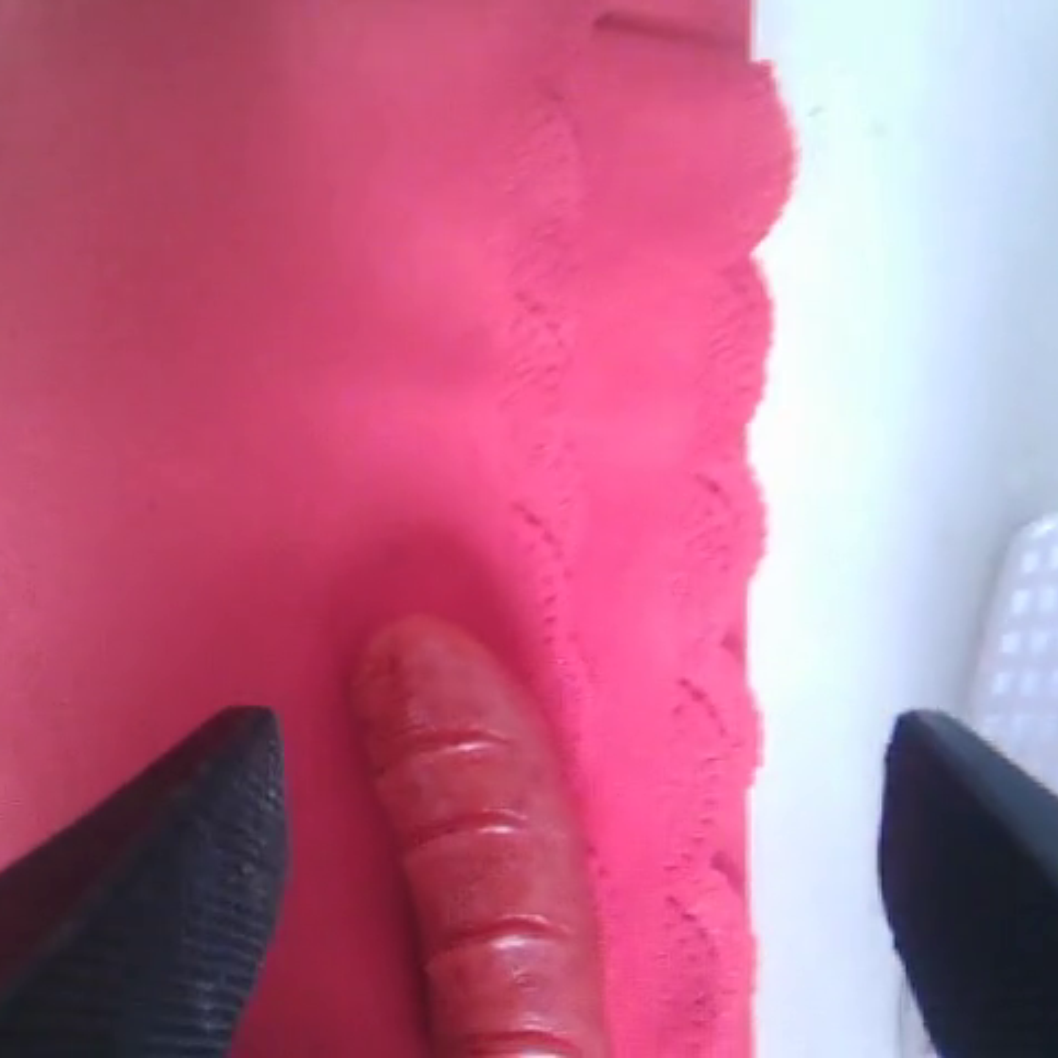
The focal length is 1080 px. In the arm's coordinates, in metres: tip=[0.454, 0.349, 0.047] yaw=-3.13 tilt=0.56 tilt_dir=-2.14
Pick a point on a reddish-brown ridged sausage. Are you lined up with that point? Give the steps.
Reddish-brown ridged sausage: at (461, 849)
Where the gripper would land: (480, 735)
Error right in the picture ~ -0.003 m
Error up in the picture ~ -0.017 m
Picture right, in the arm's axes = (cos(yaw), sin(yaw)) = (cos(-3.13), sin(-3.13)) = (-1.000, -0.012)
Picture up, in the arm's axes = (-sin(yaw), cos(yaw)) = (0.012, -1.000)
Move = error right * picture right + error up * picture up = -0.003 * (-1.000, -0.012) + (-0.017) * (0.012, -1.000) = (0.003, 0.017) m
Target = tip + move = (0.454, 0.349) + (0.003, 0.017) = (0.457, 0.366) m
Length of the move = sqrt(0.003**2 + 0.017**2) = 0.017 m
Lined up (within 0.02 m)? 0.017 < 0.02, so yes
